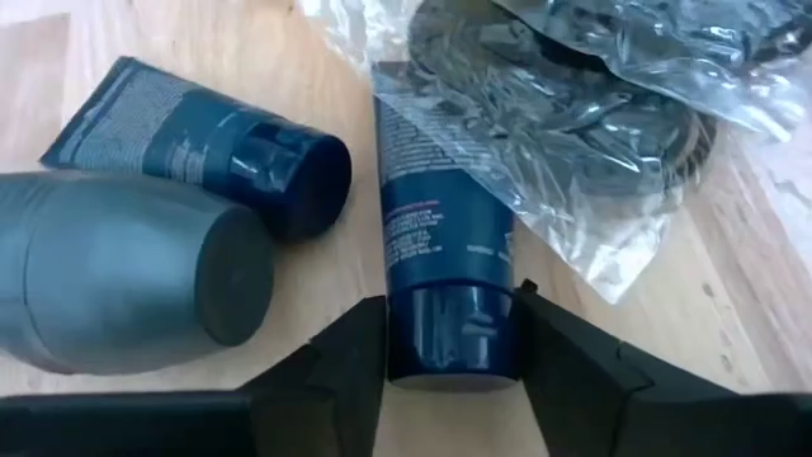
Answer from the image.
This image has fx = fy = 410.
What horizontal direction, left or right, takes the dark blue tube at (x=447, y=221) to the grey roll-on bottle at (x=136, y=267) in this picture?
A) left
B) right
A
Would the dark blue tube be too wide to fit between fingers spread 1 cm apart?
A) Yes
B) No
A
